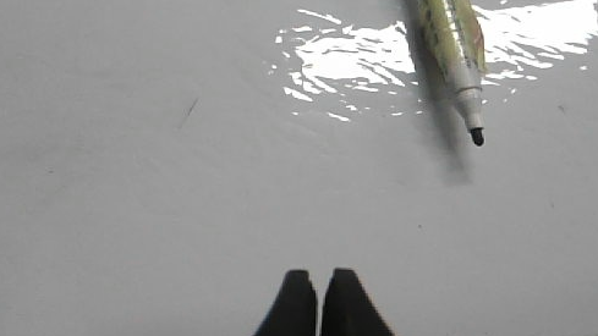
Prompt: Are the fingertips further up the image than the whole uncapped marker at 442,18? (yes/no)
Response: no

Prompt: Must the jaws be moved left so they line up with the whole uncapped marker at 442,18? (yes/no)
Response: no

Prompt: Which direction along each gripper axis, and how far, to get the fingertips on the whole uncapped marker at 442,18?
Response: right 6.1 cm / up 2.6 cm / forward 19.0 cm

